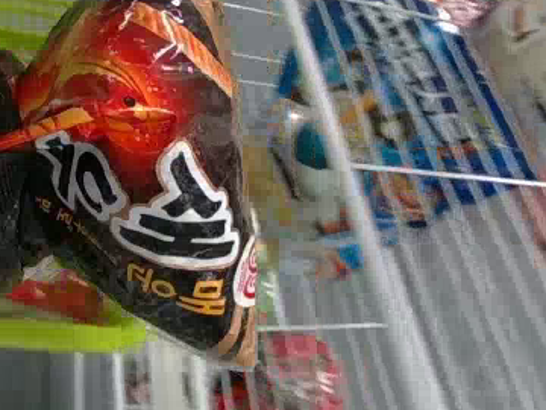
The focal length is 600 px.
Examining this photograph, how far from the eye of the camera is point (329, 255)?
617 mm

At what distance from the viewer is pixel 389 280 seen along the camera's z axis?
1.035ft

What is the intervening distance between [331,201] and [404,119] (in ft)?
0.344

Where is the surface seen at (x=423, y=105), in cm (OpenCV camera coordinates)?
(13.1, -8.8, 52.9)

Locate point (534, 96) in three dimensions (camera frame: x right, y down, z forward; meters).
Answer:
(0.182, -0.077, 0.426)

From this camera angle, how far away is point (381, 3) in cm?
55.8

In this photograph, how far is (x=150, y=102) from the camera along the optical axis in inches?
6.67

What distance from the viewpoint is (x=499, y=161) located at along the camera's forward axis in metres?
0.501

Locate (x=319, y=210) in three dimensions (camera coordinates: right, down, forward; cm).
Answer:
(4.3, 0.4, 58.7)

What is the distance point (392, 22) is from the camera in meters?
0.554

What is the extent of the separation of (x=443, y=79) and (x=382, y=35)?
0.233 ft

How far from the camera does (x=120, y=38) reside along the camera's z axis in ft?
0.566

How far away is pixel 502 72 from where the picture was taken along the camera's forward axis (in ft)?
1.475

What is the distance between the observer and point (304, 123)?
0.604 meters
